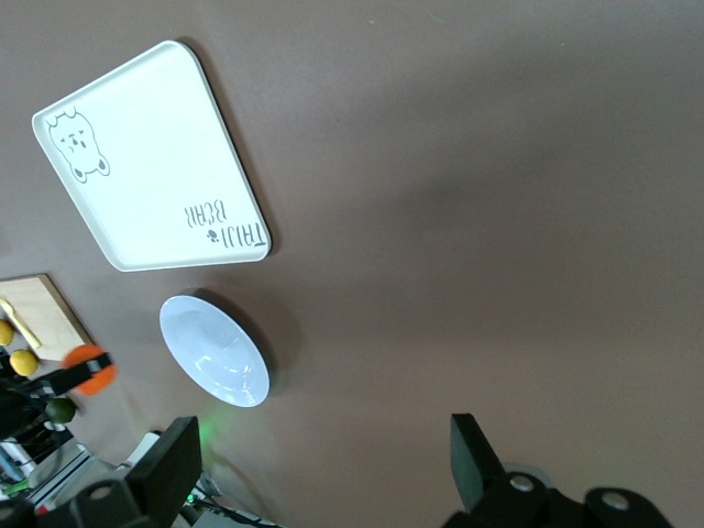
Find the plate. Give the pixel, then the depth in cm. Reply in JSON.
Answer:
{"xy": [215, 352], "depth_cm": 71.0}

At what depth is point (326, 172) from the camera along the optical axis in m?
0.45

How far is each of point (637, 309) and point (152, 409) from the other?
1.01 metres

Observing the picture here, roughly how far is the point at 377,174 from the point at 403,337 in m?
0.20

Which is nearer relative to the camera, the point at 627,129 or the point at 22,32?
the point at 627,129

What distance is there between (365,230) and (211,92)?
0.744 feet

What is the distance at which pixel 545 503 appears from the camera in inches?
3.83

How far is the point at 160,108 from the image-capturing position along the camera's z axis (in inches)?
20.06

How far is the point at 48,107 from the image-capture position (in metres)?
0.60

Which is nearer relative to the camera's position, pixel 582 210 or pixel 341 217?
pixel 582 210

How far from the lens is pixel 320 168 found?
17.73 inches

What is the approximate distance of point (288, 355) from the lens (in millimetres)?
639

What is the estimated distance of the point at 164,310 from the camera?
26.62 inches

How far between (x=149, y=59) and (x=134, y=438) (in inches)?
41.81

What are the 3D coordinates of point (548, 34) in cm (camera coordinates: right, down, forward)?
(13.9, -16.6, 30.3)

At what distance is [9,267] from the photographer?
995 mm

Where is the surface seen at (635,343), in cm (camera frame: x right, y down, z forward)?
(25.4, 7.1, 38.2)
